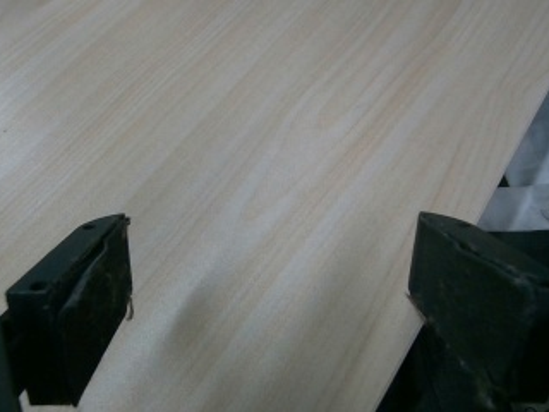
In terms of distance to the camera, which is greater: point (90,81) or point (69,275)?
Answer:
point (90,81)
Say how much deeper point (143,153) sits than point (289,280).
Answer:
2.8 cm
What's the distance to point (450,136) from the camera position?
Answer:
14.9 cm
Along the viewing direction, how far away is point (270,98)?
Answer:
16.4 cm
